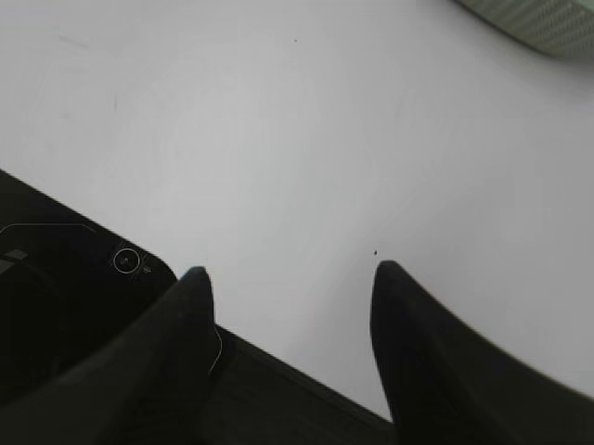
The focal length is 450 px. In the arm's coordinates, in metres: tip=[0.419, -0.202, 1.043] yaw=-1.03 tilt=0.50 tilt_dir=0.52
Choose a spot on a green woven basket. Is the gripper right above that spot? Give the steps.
Green woven basket: pixel (555, 27)
Where the gripper would land: (283, 257)
Gap right in the image ≈ 0.206 m
Gap up in the image ≈ 0.176 m
Image right, in the arm's axes = (cos(yaw), sin(yaw)) = (cos(-1.03), sin(-1.03)) = (0.515, -0.857)
Image up, in the arm's axes = (-sin(yaw), cos(yaw)) = (0.857, 0.515)
Move = gap right · image right + gap up · image up = 0.206 · (0.515, -0.857) + 0.176 · (0.857, 0.515) = (0.257, -0.086) m
Goal = tip + move = (0.419, -0.202) + (0.257, -0.086) = (0.676, -0.288) m
Distance to move = √(0.257² + (-0.086)²) = 0.271 m
Lined up (within 0.02 m)? 0.271 ≥ 0.02, so no
